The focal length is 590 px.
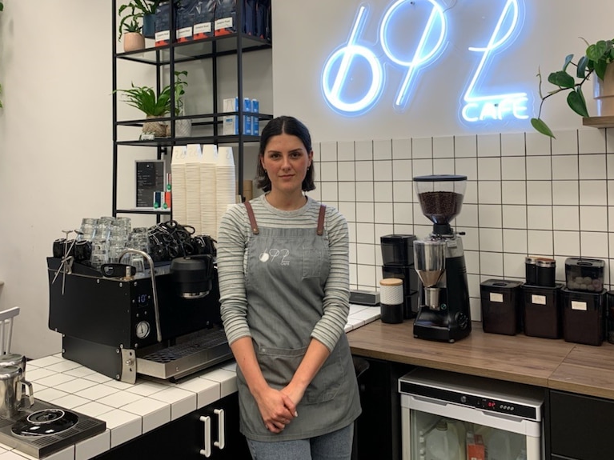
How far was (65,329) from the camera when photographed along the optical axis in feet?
6.34

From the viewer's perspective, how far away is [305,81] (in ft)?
9.95

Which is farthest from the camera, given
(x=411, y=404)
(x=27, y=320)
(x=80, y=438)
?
(x=27, y=320)

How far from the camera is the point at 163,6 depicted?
3339 mm

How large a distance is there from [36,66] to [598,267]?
13.1 feet

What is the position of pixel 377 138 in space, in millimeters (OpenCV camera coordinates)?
(342, -443, 2843)

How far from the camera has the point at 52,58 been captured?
4222mm

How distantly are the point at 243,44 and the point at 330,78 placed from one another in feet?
2.04

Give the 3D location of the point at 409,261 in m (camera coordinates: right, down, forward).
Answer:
(0.45, 0.14, 2.58)

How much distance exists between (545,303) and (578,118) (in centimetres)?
74

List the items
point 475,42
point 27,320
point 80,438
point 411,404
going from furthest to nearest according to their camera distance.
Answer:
point 27,320, point 475,42, point 411,404, point 80,438

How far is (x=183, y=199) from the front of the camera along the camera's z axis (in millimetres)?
2474

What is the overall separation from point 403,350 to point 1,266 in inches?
149

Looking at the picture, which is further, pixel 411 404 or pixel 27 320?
pixel 27 320

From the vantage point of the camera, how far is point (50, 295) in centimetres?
200

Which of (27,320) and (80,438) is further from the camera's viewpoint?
(27,320)

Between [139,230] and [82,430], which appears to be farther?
[139,230]

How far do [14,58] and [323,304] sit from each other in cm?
388

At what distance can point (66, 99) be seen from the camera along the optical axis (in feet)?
13.7

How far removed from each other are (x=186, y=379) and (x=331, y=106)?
1665 millimetres

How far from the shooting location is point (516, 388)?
2.00 m

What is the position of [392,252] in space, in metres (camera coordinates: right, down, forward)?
(0.38, 0.10, 2.61)

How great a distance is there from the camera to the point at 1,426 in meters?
1.42
